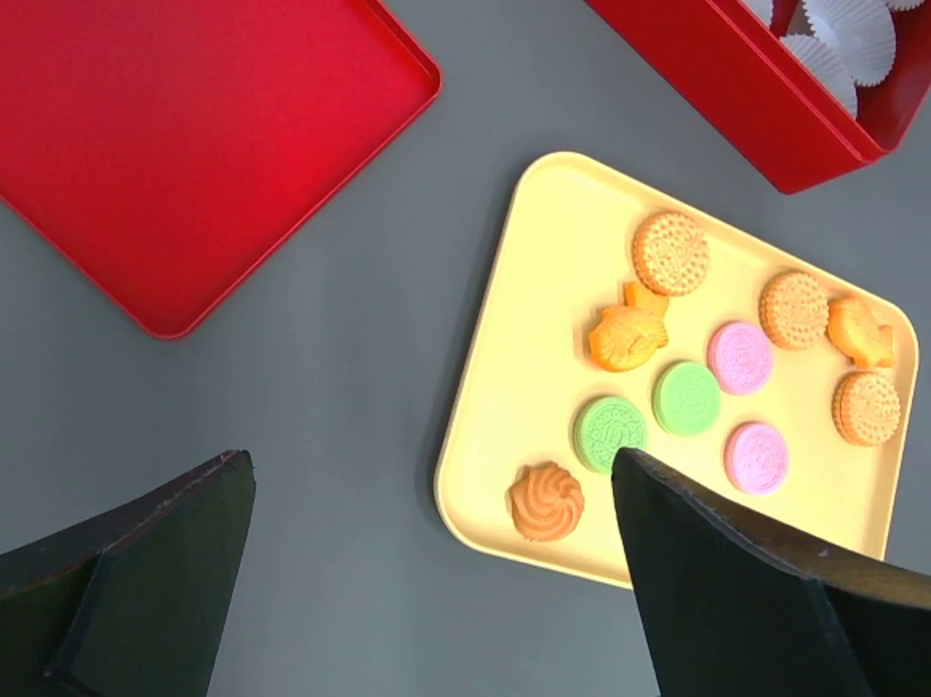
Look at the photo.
Which side of the frame, right or left, holds the red box seen at <712, 48>? Answer: right
Would a sideways shift to the camera's left take the gripper away from or toward the orange swirl cookie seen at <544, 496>? Answer: away from
